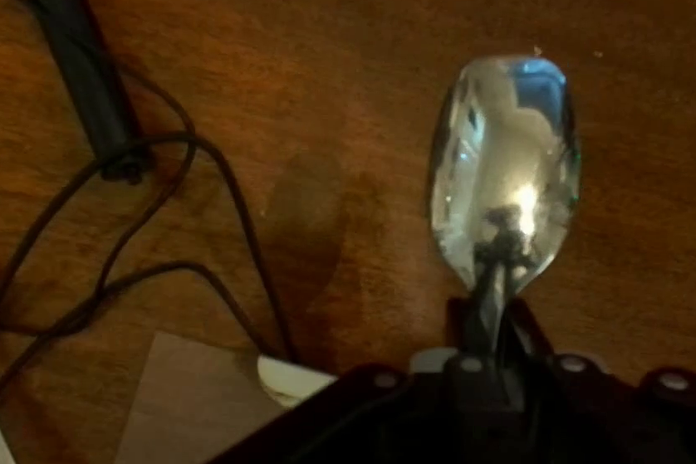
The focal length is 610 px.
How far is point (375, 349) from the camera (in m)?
0.292
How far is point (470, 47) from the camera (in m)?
0.292
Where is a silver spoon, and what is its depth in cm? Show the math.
Pixel: (507, 157)
Opposite edges: (501, 318), (507, 58)
Apparent size = √((507 - 501)² + (318 - 58)²) = 260 px
Actual size ≈ 6.7 cm
Depth = focal length × actual size / apparent size = 610 × 6.7 / 260 = 15.7 cm
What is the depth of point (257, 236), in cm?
28.0
